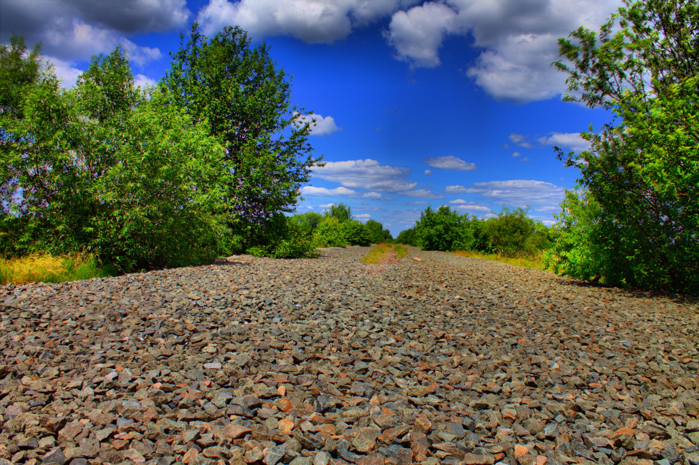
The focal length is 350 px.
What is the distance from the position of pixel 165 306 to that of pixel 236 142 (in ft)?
46.2

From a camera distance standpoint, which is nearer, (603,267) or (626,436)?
(626,436)

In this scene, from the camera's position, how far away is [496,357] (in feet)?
15.0

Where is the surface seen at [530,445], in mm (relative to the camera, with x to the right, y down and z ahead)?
(1404, 1659, 2689)

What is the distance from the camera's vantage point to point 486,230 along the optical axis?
30.1 meters

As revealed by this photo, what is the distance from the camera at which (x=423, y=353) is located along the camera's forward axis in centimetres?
458

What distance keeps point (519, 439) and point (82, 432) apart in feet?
11.1

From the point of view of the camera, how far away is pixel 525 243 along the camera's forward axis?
26.0 meters

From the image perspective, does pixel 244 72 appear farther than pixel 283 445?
Yes

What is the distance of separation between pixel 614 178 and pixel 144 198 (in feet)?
44.3

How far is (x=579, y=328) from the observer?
19.4 ft

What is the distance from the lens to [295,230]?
18578 mm

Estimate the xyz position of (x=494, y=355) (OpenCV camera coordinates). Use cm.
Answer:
(194, 164, 462)

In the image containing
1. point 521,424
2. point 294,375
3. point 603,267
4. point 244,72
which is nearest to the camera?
point 521,424

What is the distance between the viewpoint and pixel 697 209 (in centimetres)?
844

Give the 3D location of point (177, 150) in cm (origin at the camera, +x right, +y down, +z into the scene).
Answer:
(-535, -257, 1078)

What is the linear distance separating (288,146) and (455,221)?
20420 mm

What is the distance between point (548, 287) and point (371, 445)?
916 cm

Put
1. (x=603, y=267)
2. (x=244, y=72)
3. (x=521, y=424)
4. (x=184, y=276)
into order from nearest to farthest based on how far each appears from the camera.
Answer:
1. (x=521, y=424)
2. (x=184, y=276)
3. (x=603, y=267)
4. (x=244, y=72)

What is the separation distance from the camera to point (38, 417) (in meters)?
2.65

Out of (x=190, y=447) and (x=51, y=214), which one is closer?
(x=190, y=447)

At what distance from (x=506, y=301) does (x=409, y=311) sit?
106 inches

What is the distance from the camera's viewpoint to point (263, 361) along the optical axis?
3934mm
